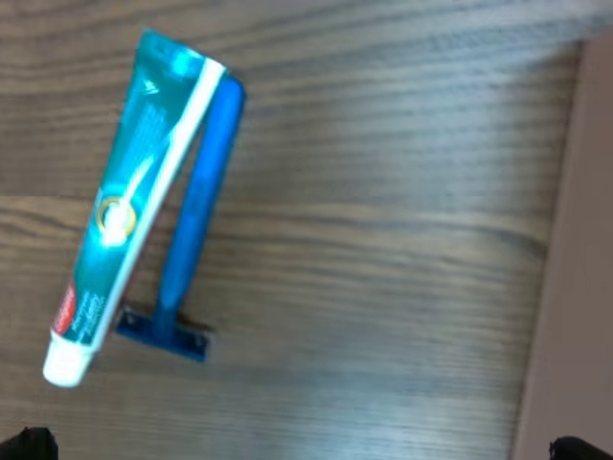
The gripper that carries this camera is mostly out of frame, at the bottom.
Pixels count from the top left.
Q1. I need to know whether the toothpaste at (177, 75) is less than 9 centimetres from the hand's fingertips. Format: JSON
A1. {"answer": false}

